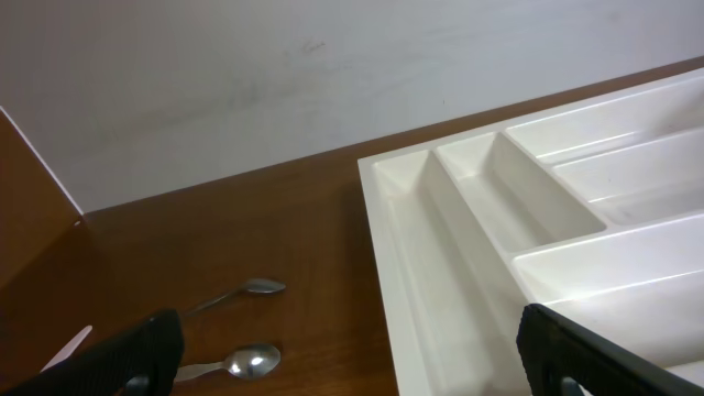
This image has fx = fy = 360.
Prompt: If I crop the image to keep only what lies right of the gripper, will the spoon @ (253, 361) still be in the crop?
Response: no

Prompt: If this photo were printed and then turned round through a full circle, which side would the white container @ (536, 209) be on, left or right?
Response: right

